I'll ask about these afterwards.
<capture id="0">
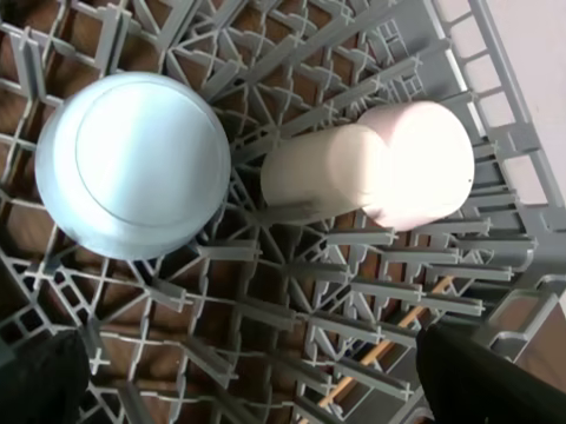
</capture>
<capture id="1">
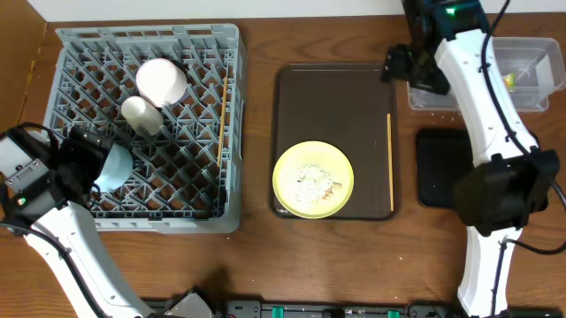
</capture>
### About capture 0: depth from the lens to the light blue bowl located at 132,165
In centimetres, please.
20 cm.

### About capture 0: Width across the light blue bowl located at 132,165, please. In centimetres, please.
11 cm.

